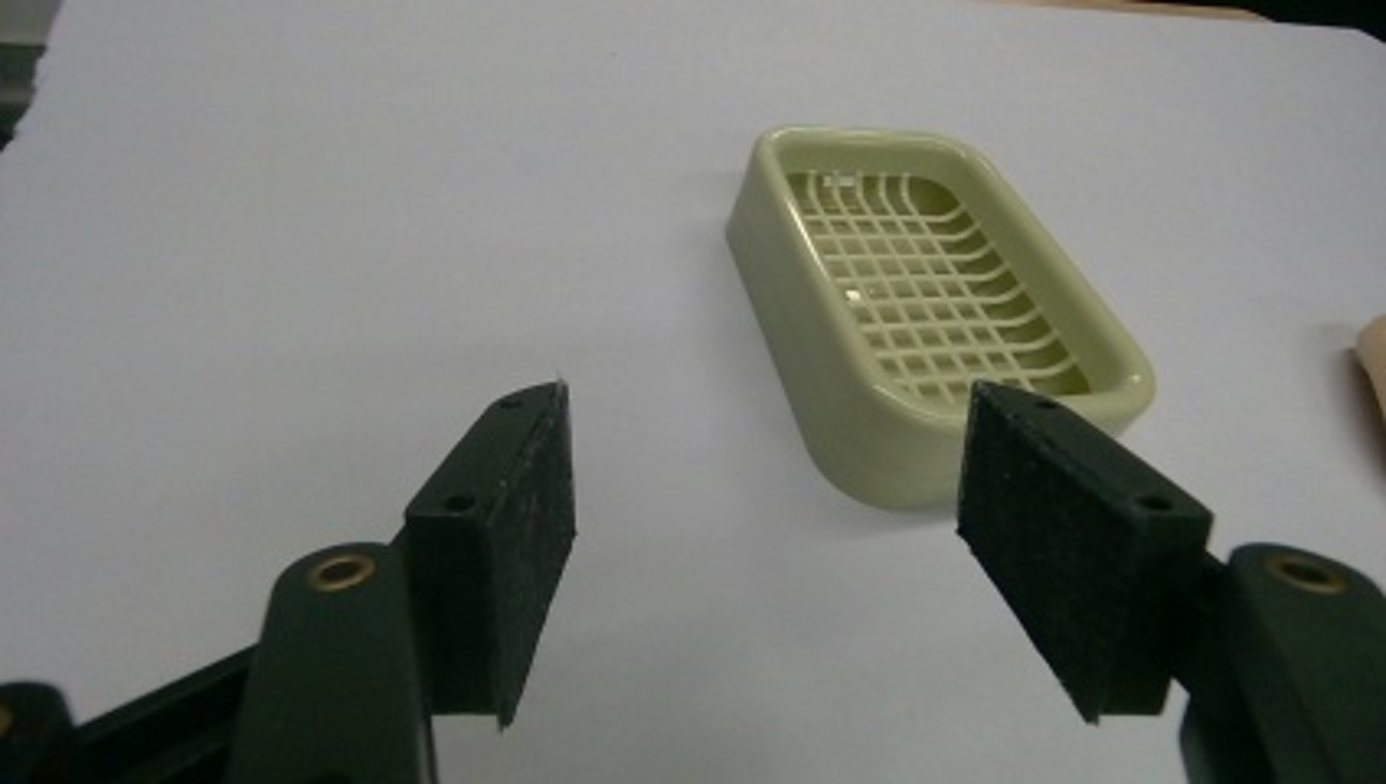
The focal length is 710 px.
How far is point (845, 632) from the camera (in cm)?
15.5
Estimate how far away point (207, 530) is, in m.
0.15
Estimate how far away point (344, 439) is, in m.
0.17
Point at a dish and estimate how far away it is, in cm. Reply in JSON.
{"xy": [939, 308], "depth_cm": 21.7}
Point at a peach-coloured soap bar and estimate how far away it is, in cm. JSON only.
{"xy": [1371, 370], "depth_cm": 22.8}
